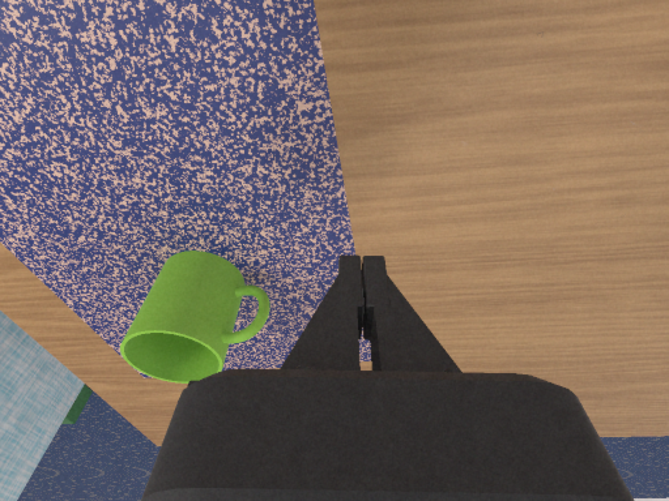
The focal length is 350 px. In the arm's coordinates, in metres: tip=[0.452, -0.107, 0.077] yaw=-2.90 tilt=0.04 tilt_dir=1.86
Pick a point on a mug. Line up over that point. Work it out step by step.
Mug: pixel (191, 311)
Going straight down, the gripper lands at: (351, 126)
Error right in the picture: about -0.128 m
Error up in the picture: about -0.127 m
Picture right, in the arm's axes = (cos(yaw), sin(yaw)) = (cos(-2.90), sin(-2.90)) = (-0.971, -0.239)
Picture up, in the arm's axes = (-sin(yaw), cos(yaw)) = (0.239, -0.971)
Move = error right * picture right + error up * picture up = -0.128 * (-0.971, -0.239) + (-0.127) * (0.239, -0.971) = (0.094, 0.154) m
Goal = tip + move = (0.452, -0.107) + (0.094, 0.154) = (0.546, 0.047) m
Length of the move = sqrt(0.094^2 + 0.154^2) = 0.180 m
Lined up already (within 0.02 m)? 0.180 >= 0.02, so no
